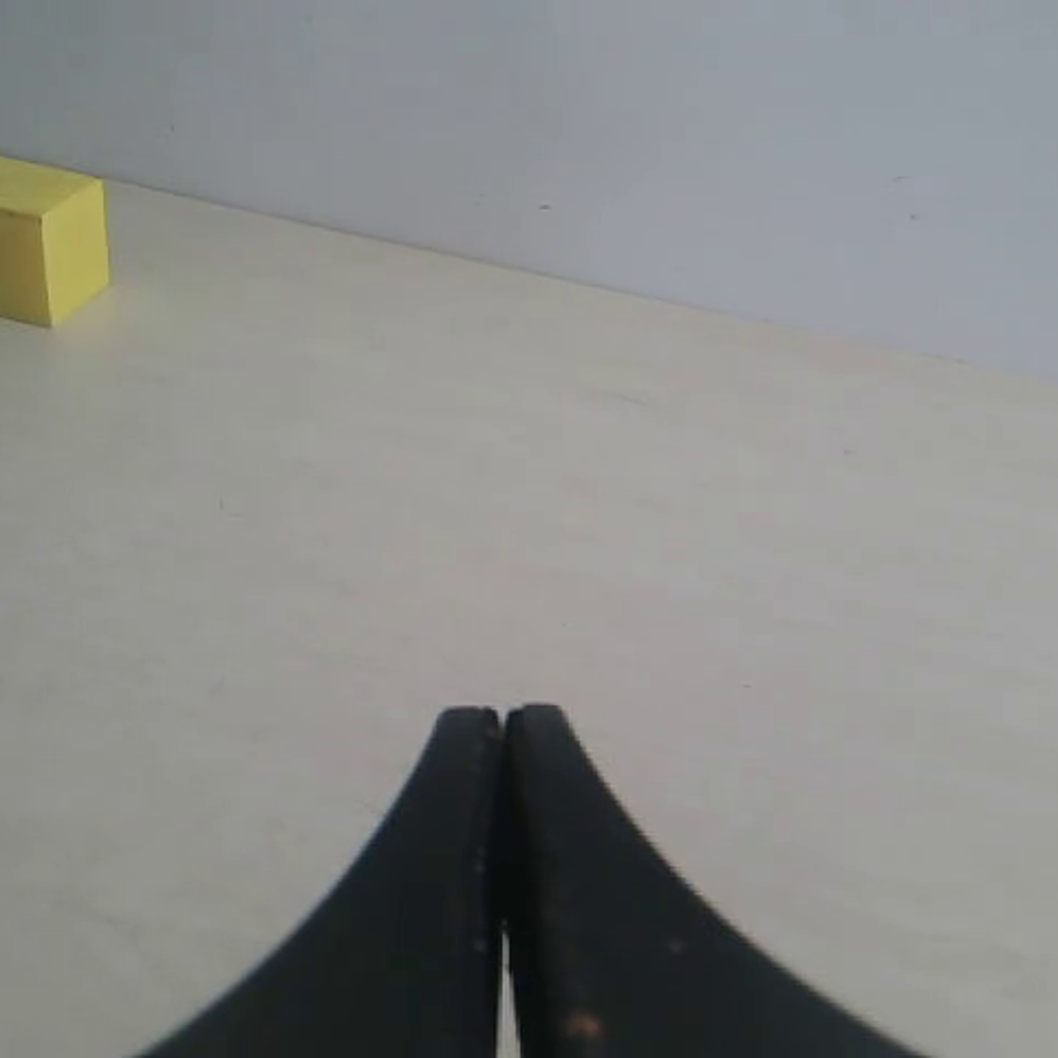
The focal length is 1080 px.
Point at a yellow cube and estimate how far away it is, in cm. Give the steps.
Position in the image: (18, 236)
Endpoints: (18, 162), (18, 320)
Apparent size = 320 - 162 = 158 px
True size ≈ 7.4 cm
Distance from the camera = focal length × true size / apparent size = 1080 × 7.4 / 158 = 50.6 cm
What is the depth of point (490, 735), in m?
0.11
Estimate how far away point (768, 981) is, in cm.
7.0
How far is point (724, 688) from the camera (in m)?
0.36
